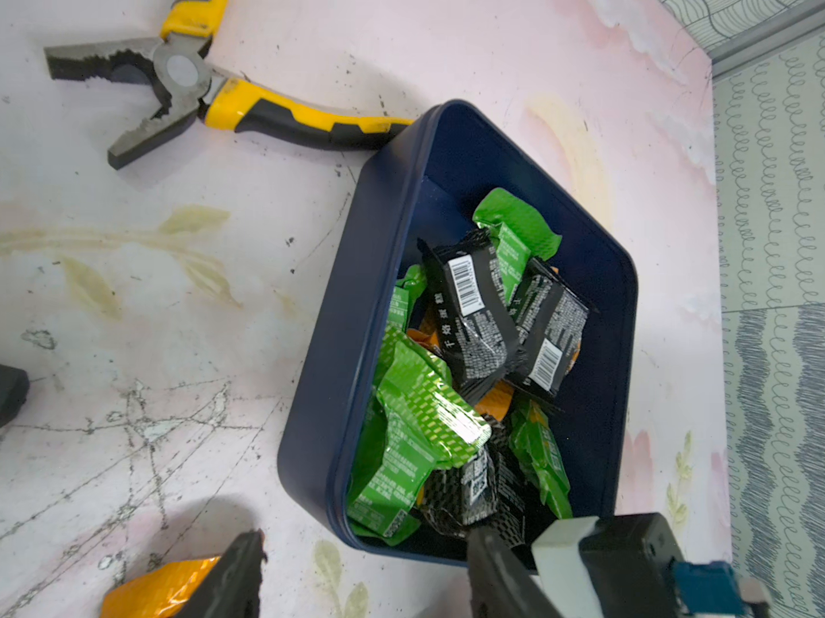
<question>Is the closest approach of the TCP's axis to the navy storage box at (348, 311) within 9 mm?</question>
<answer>No</answer>
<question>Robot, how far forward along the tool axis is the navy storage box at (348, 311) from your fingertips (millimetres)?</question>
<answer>92 mm</answer>
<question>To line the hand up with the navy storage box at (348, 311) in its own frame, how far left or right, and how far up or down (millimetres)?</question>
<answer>7 mm left, 21 mm up</answer>
